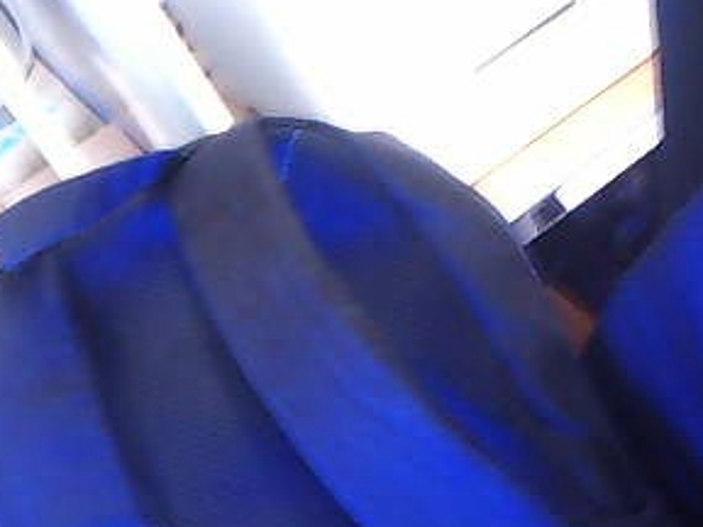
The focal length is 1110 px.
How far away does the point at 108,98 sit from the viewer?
76.3 centimetres

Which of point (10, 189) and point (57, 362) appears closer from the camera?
point (57, 362)

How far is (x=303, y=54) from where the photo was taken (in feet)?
2.020

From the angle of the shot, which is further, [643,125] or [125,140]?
[125,140]

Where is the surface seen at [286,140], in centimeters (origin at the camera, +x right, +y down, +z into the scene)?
(-3.0, -5.8, 51.9)

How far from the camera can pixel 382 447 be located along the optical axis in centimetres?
45.3

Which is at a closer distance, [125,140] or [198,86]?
[198,86]

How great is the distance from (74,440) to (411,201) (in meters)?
0.202

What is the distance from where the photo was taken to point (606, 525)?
497mm

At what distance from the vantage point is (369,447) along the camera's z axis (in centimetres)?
45.4

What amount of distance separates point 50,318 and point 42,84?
1.596 feet

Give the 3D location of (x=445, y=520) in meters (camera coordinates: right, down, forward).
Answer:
(0.039, 0.106, 0.456)

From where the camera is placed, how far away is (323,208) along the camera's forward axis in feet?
1.708

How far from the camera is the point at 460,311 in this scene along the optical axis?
1.706 feet

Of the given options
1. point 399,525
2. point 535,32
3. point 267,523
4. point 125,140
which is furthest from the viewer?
point 125,140

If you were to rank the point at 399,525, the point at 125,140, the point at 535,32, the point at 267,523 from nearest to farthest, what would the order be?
1. the point at 399,525
2. the point at 267,523
3. the point at 535,32
4. the point at 125,140

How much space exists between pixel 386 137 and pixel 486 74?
146 mm

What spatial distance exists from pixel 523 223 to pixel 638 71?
135mm

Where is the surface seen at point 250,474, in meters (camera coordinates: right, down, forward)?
(-0.050, 0.104, 0.541)

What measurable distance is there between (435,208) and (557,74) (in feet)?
0.680

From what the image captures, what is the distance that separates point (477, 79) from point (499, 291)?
19.1 centimetres

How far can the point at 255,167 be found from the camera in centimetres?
49.8

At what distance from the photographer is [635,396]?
0.537 metres
